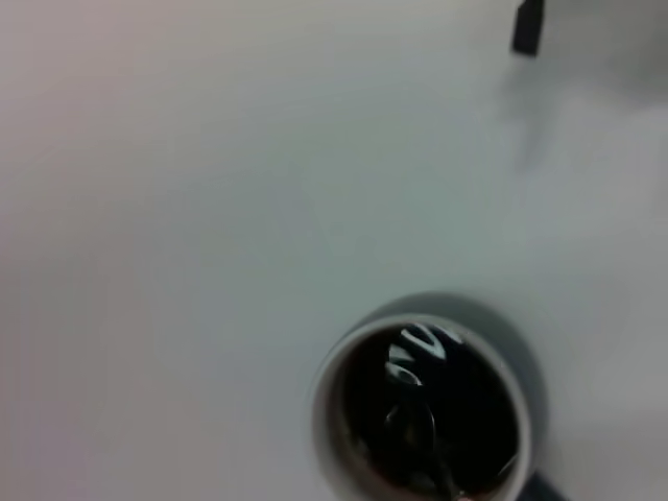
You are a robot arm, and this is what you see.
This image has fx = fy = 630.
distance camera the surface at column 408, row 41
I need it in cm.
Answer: 31.9 centimetres, roughly.
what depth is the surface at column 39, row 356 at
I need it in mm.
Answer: Close to 376 millimetres.
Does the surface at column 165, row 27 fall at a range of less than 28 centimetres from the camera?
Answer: no
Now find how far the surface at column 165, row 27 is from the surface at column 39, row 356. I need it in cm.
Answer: Looks like 20.4 centimetres.
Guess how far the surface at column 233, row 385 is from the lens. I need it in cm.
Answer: The camera is 34.0 centimetres from the surface at column 233, row 385.
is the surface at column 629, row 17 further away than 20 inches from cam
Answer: no
